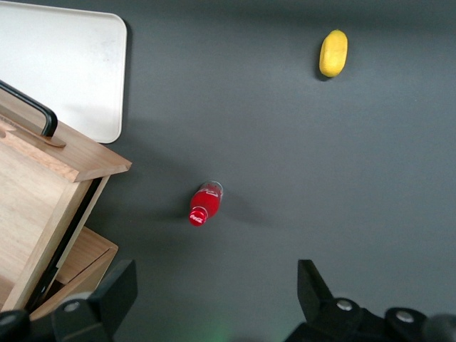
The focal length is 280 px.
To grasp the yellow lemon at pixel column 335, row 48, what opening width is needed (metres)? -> roughly 0.050 metres
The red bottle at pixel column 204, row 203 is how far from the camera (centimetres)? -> roughly 48.1 centimetres
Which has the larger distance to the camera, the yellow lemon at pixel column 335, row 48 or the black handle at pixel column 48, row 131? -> the yellow lemon
